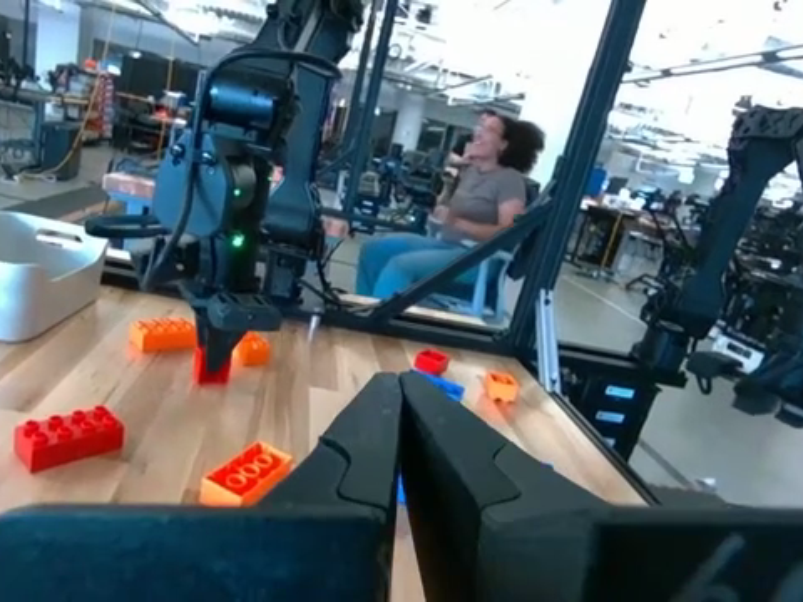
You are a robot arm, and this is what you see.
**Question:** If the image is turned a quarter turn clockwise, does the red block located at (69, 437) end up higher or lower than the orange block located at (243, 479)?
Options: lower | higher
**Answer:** higher

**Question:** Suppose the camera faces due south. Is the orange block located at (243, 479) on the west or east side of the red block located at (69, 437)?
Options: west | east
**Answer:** west

